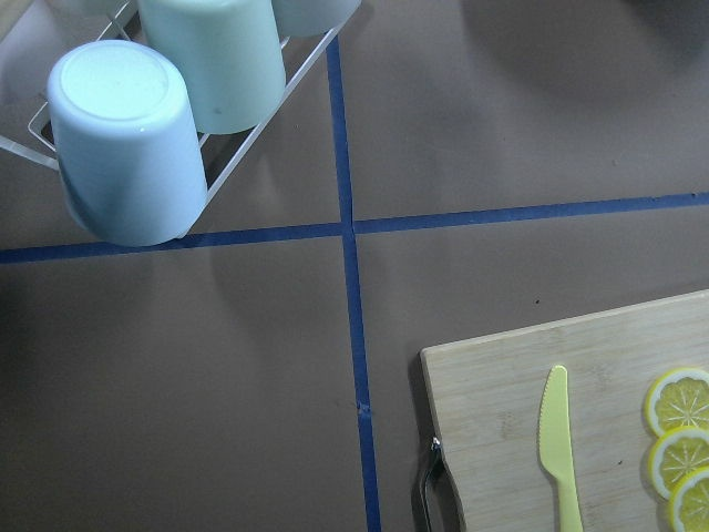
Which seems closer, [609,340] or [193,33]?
[193,33]

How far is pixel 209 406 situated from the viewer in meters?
0.377

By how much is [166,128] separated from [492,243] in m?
0.249

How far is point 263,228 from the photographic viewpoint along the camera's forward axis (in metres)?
0.384

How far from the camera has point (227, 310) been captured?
0.380 m

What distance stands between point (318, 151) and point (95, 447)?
270 mm

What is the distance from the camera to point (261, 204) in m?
0.384

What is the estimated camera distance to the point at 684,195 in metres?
0.396

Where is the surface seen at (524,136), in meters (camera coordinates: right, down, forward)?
(0.129, -0.101, 0.393)

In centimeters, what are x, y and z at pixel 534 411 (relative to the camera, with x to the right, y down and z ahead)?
(13.0, 10.4, 37.5)

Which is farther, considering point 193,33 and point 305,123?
point 305,123

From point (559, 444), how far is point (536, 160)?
211 mm

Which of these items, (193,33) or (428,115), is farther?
(428,115)

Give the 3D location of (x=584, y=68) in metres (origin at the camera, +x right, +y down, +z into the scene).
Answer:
(0.177, -0.155, 0.397)

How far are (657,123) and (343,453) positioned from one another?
34.7cm

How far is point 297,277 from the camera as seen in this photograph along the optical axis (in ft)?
1.257

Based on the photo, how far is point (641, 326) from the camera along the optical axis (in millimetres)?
379

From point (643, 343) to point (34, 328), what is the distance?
1.458 feet

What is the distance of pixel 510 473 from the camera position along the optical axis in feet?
1.223

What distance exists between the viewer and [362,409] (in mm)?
381

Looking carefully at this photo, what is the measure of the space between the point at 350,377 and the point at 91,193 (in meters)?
0.215
